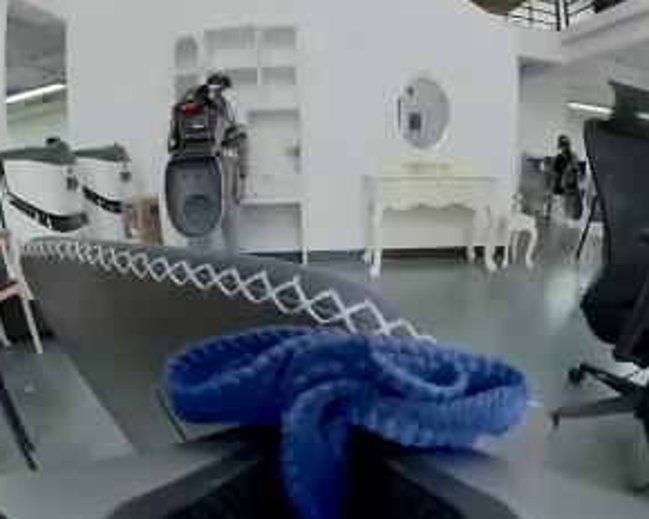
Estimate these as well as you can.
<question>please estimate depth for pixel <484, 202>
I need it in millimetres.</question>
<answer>about 2425 mm</answer>
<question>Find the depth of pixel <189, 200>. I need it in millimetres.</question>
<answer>about 1756 mm</answer>
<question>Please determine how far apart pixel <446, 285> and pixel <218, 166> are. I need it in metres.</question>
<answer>about 1.635 m</answer>
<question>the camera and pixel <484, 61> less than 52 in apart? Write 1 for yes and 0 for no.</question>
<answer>0</answer>
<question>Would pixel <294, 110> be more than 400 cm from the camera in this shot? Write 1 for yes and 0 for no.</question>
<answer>0</answer>
